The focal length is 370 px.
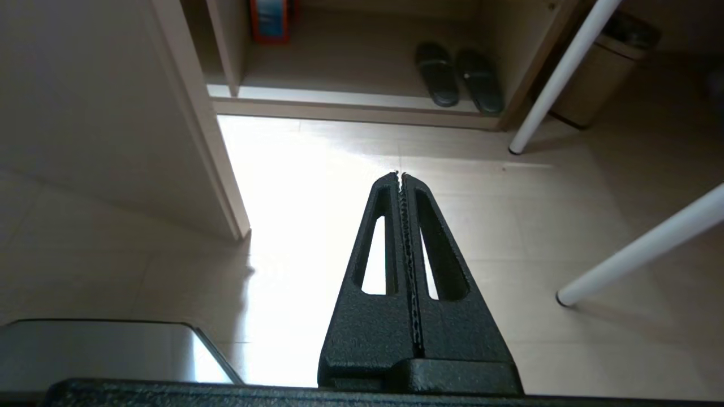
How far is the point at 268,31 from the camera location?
1.13m

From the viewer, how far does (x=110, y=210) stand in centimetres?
88.2

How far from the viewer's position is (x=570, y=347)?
2.735 feet

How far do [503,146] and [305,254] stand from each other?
0.70 m

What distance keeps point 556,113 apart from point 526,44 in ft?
1.17

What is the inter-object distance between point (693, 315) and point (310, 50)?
1.29 metres

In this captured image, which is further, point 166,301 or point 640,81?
point 640,81

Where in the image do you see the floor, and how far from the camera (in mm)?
[509, 237], 968 mm

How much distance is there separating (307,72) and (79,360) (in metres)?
0.93

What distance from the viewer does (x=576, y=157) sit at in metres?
1.14

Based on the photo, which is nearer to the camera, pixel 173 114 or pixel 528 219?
pixel 173 114

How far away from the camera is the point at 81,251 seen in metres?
0.83

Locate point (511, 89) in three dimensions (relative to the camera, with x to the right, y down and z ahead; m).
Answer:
(0.437, -0.341, 1.062)

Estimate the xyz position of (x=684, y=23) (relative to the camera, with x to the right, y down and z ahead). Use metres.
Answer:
(1.278, -0.722, 1.430)

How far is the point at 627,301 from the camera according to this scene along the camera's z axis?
0.90 m

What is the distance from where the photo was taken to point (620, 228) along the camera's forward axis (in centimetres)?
101.6

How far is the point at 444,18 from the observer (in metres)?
1.31

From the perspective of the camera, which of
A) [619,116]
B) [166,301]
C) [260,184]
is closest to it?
[166,301]
